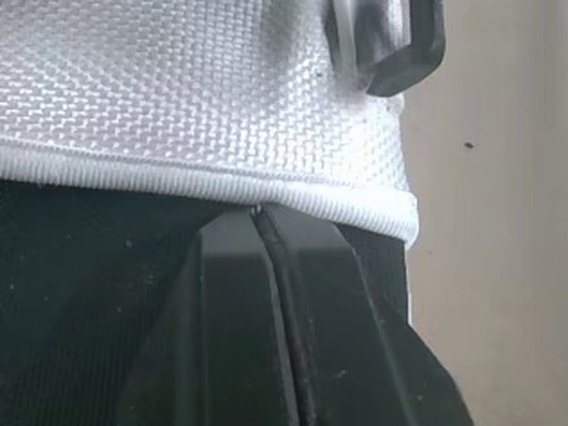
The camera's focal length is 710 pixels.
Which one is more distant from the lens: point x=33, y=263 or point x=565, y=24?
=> Point x=565, y=24.
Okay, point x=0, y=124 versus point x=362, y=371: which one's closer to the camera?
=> Point x=362, y=371.
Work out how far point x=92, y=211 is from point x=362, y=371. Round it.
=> 5 centimetres.
